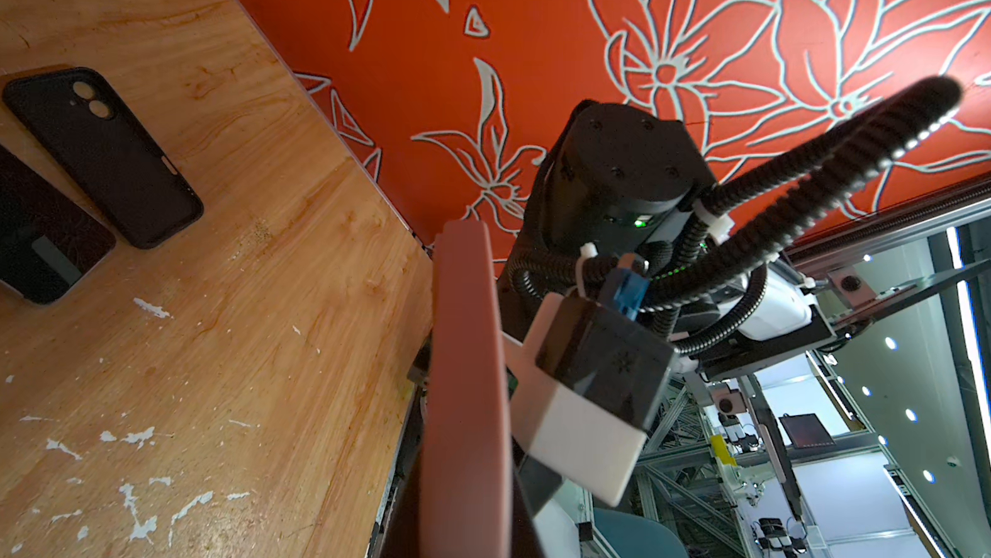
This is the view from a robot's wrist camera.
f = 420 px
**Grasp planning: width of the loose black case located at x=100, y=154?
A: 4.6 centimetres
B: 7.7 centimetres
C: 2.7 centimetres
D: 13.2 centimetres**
B: 7.7 centimetres

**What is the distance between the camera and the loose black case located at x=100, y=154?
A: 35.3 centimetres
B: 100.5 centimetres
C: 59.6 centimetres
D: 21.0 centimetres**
A: 35.3 centimetres

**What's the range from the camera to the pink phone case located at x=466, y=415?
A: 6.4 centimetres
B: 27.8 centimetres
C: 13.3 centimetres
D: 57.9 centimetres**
A: 6.4 centimetres

